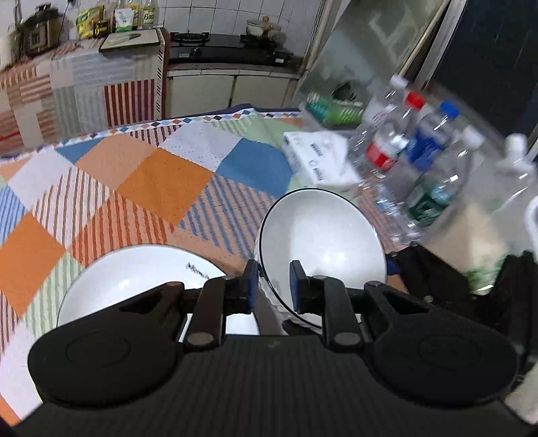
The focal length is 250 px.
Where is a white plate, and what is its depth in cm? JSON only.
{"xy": [135, 279], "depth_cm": 23.3}
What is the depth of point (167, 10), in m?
1.017
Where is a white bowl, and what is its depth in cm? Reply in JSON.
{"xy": [323, 235], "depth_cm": 21.3}
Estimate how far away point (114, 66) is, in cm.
81.2
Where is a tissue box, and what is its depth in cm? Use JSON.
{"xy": [319, 161], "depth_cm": 40.2}
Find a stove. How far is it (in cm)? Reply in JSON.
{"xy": [215, 47], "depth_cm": 106.3}
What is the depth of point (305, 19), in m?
1.180
